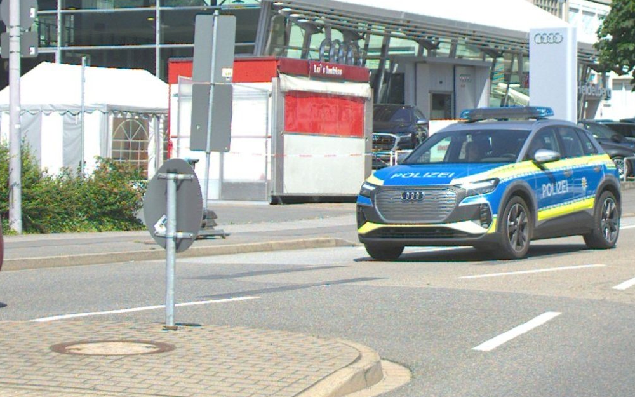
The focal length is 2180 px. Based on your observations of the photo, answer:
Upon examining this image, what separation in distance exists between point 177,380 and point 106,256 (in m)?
12.2

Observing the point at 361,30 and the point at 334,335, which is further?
the point at 361,30

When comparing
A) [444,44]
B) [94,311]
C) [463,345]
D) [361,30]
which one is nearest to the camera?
[463,345]

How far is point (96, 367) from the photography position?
12.4m

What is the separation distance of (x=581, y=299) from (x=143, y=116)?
2646 cm

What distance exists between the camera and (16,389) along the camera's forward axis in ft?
39.5

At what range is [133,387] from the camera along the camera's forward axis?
11.9 meters

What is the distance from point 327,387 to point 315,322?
13.5 feet

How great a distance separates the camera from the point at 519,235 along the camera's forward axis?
2451cm

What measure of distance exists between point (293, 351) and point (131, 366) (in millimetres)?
1119

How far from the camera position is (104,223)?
98.8 ft

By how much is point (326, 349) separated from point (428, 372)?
648 mm

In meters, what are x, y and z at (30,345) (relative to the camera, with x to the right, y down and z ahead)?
(-1.75, 0.89, 13.23)

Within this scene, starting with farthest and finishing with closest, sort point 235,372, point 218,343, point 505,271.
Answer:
1. point 505,271
2. point 218,343
3. point 235,372

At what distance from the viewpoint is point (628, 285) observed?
20.8m

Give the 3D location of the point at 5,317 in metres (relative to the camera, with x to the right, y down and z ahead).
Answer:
(-2.30, 0.87, 16.03)

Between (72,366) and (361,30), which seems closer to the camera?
(72,366)

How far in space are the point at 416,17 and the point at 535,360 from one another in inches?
1848

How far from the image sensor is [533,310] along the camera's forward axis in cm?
1751

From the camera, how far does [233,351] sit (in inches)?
516

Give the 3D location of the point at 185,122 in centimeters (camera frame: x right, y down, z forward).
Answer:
(-257, -146, 4241)

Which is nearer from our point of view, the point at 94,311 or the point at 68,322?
the point at 68,322

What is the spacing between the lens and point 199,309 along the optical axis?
17.0 m
